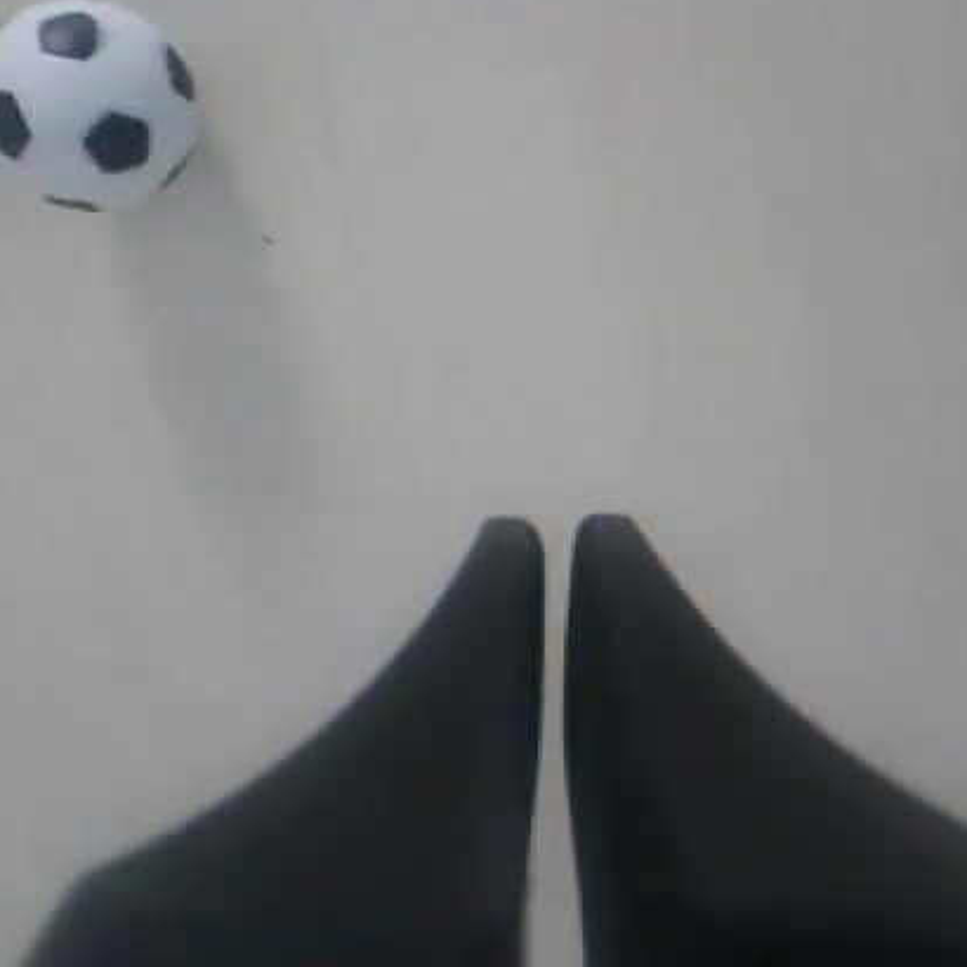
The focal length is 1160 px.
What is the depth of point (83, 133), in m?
0.182
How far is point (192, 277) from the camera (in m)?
0.223
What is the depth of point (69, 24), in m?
0.183
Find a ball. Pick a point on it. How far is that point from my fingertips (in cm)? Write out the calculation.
Where the fingertips would meet: pixel (575, 658), depth ≈ 12.0 cm
Ball: pixel (88, 100), depth ≈ 18.1 cm
Forward = object depth - fingertip depth = 18.1 - 12.0 = 6.1 cm
Right of the fingertips ≈ -7.5 cm
Down from the fingertips ≈ -7.0 cm
Distance = √(forward² + right² + down²) = √(6.1² + (-7.5)² + (-7.0)²) = 11.9 cm
